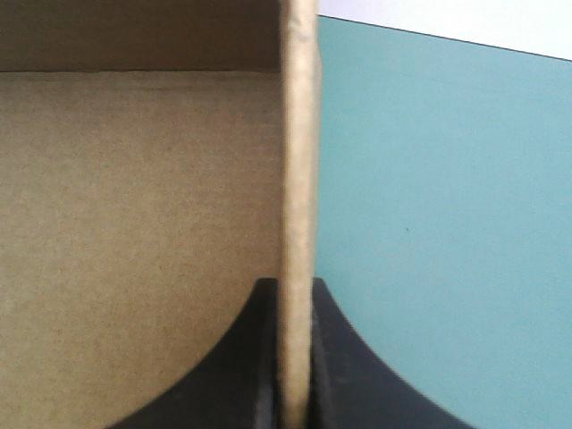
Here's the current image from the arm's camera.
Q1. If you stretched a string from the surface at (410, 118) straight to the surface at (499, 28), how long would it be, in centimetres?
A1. Best guess: 14.6 centimetres.

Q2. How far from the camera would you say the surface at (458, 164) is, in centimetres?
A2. 42.1 centimetres or so.

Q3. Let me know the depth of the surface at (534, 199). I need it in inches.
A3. 15.8 inches or so.

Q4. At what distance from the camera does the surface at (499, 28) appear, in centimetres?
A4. It's 47.4 centimetres away.

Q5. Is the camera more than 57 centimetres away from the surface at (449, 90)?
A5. No.

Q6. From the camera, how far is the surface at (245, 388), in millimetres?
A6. Approximately 70 millimetres.

